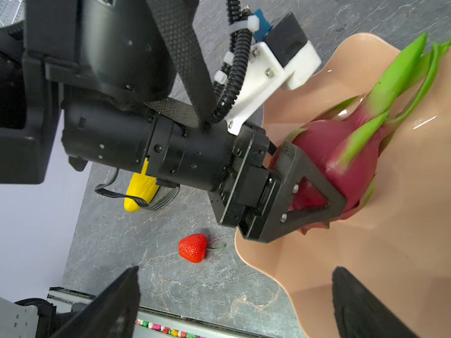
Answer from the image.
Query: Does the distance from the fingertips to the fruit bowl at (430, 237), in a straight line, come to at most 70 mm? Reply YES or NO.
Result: NO
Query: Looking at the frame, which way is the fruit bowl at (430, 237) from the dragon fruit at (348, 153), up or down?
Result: down
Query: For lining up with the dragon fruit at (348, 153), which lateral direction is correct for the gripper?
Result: right
